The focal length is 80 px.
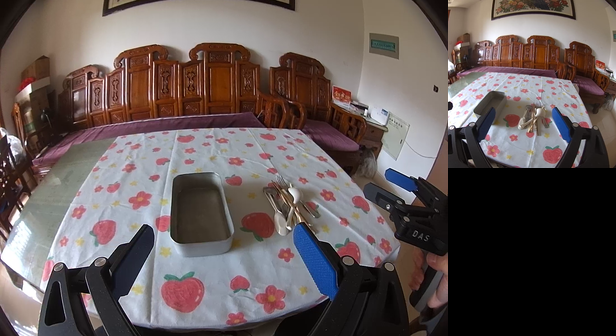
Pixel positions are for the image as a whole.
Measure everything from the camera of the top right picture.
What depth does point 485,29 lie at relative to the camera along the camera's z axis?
1346 mm

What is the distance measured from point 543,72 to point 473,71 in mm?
1369

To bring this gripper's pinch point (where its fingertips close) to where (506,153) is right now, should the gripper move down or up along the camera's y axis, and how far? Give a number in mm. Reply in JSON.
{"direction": "down", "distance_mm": 214}

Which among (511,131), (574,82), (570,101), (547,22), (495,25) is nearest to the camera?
(511,131)

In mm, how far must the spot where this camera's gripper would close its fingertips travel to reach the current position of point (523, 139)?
230

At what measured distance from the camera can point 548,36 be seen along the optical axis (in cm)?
129.3

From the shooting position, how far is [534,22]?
1215 millimetres

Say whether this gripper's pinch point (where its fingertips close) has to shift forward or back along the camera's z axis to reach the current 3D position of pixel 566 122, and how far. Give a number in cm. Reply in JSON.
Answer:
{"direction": "back", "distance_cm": 5.0}

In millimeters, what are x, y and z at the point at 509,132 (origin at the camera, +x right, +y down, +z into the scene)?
(-92, 210, 288)

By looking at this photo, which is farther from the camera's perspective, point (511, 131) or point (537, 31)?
point (537, 31)

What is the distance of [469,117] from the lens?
0.309 meters

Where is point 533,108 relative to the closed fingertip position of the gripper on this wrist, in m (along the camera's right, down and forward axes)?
(0.020, 0.094, 0.301)

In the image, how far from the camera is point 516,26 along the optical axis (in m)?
1.288

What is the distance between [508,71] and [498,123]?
1085 millimetres

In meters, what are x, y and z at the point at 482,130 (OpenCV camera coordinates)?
(-0.052, 0.050, 0.062)

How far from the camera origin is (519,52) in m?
1.441

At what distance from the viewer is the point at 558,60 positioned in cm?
131.2

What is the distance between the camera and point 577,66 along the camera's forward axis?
132.5 centimetres

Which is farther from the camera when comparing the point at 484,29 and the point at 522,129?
the point at 484,29

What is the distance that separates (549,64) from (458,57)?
7.155 feet

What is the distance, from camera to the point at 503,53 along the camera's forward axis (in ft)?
4.883

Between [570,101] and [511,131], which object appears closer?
[511,131]

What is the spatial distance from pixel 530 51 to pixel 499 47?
0.671 meters

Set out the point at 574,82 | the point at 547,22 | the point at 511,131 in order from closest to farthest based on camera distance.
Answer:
the point at 511,131, the point at 574,82, the point at 547,22

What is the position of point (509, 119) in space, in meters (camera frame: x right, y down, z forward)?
(-0.107, 0.173, 0.355)

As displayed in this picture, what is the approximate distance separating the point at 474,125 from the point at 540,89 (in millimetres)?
583

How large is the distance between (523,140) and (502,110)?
0.203m
